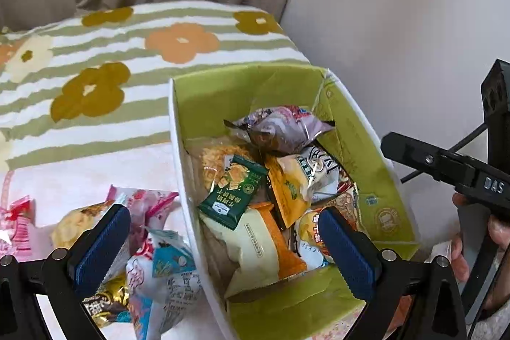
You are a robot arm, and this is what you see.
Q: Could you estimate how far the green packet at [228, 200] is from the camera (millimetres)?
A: The depth is 260 mm.
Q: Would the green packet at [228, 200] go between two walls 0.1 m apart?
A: yes
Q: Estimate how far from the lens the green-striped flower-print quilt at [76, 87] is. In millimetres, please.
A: Somewhere near 628 mm.
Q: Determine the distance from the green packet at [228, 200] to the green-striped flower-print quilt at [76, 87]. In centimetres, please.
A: Best guess: 68.7 cm.
